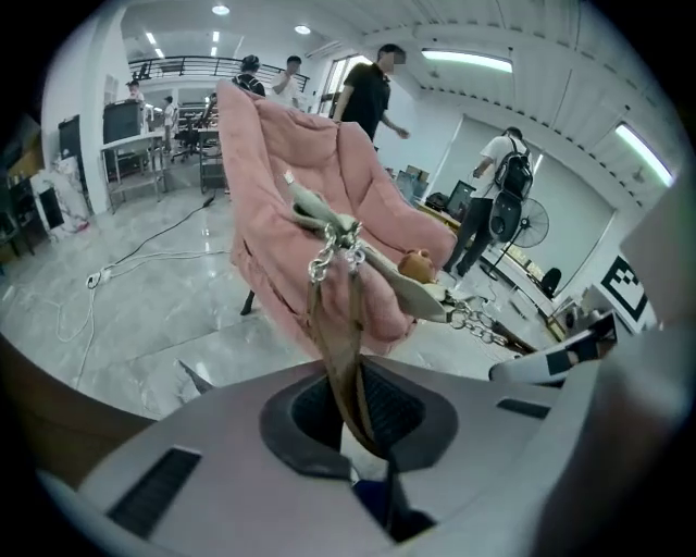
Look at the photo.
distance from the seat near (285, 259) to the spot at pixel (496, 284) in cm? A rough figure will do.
309 centimeters
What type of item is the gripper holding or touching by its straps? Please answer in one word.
Bag
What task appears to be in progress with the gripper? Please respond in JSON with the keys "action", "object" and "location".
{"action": "picking up or placing", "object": "bag with chain and straps", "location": "pink padded chair"}
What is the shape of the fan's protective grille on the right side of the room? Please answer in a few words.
Round, like a disc
